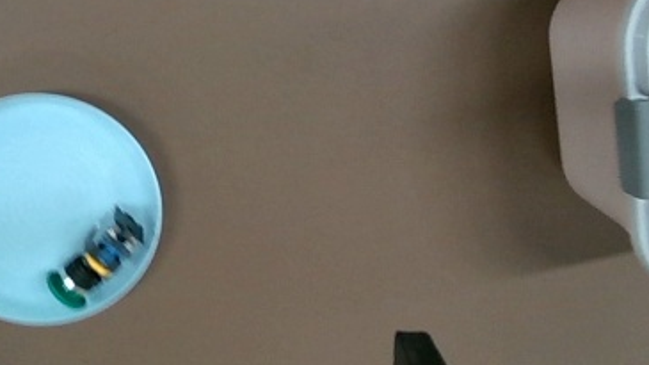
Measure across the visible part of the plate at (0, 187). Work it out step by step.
Physical size ~ 18.5 cm
Edge pixels: (40, 93), (40, 324)
Size in pixels = 324 - 93 = 231 px
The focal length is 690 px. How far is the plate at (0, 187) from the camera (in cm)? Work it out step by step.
Distance from the camera = focal length * physical size / size in pixels = 690 * 18.5 / 231 = 55.3 cm
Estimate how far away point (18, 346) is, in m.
0.565
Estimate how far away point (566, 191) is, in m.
0.595
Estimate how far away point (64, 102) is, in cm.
52.5
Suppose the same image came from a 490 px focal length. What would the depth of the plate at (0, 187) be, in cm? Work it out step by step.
Distance from the camera = focal length * physical size / size in pixels = 490 * 18.5 / 231 = 39.2 cm
